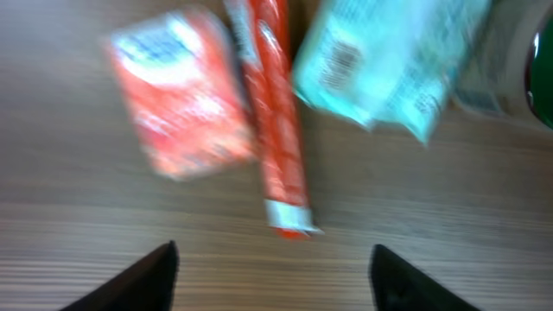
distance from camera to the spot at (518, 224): 19.7 cm
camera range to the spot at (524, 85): 11.0 cm
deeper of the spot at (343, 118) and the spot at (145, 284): the spot at (343, 118)
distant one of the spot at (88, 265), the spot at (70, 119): the spot at (88, 265)
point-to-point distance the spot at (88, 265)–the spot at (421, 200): 24.4 cm
